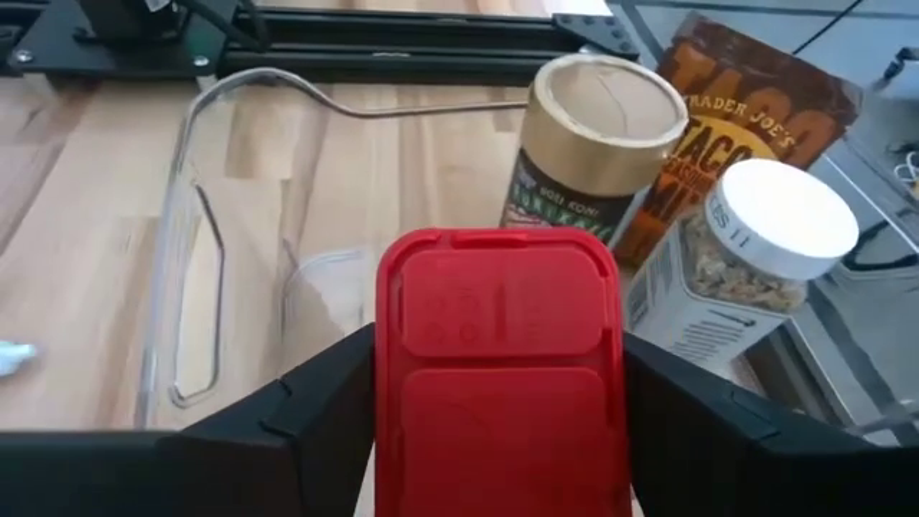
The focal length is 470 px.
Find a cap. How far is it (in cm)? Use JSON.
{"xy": [783, 223], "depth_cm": 15.1}
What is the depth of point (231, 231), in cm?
26.3
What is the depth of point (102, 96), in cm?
31.9
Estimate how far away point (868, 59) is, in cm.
223.3
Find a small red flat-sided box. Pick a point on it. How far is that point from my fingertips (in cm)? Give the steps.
Where the fingertips would meet: at (501, 340), depth ≈ 10.9 cm
Small red flat-sided box: at (503, 444), depth ≈ 8.4 cm
Forward = object depth − fingertip depth = 8.4 − 10.9 = -2.5 cm
Right of the fingertips ≈ -0.2 cm
Down from the fingertips ≈ 1.5 cm
Straight-line distance = √(forward² + right² + down²) = √((-2.5)² + (-0.2)² + 1.5²) = 2.9 cm
